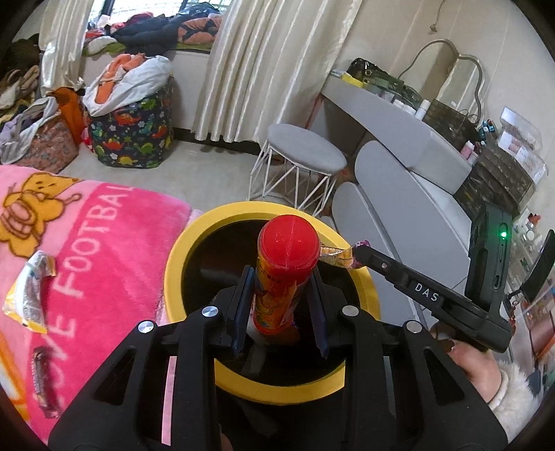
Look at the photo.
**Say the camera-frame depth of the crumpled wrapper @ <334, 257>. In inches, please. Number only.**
9.5

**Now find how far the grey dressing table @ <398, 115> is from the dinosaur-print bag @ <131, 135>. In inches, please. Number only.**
46.1

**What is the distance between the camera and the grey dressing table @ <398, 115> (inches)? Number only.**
21.6

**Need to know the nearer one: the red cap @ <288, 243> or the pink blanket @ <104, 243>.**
red cap

